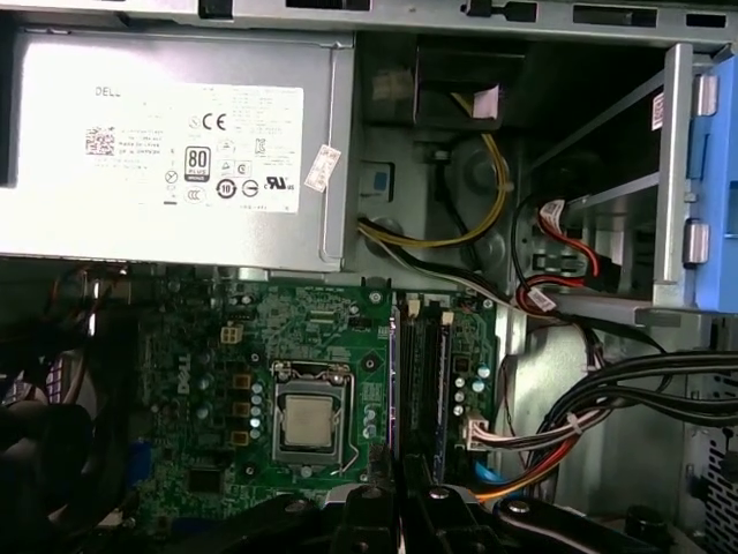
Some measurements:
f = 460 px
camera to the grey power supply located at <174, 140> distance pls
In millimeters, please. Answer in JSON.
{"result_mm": 155}
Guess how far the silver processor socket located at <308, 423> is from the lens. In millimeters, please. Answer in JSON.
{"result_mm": 292}
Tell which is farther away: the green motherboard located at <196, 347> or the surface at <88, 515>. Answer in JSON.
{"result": "green motherboard located at <196, 347>"}
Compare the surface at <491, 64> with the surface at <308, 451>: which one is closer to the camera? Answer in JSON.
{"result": "surface at <491, 64>"}
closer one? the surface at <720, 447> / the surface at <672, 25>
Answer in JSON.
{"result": "surface at <672, 25>"}
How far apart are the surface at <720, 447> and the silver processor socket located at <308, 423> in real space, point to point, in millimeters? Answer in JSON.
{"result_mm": 266}
